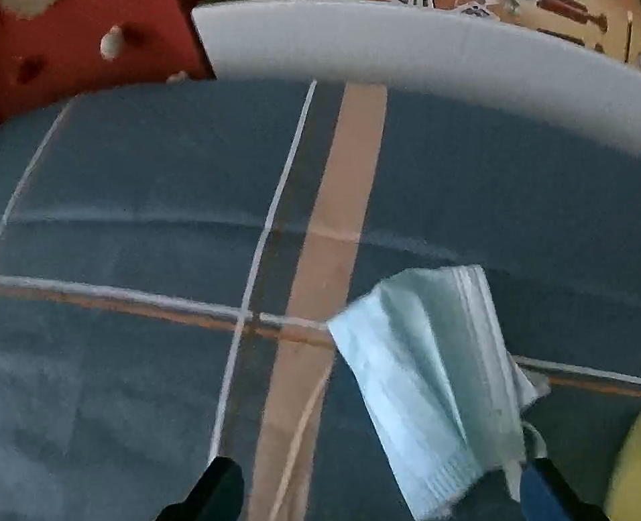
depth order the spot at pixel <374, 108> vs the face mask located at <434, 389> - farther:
spot at pixel <374, 108>
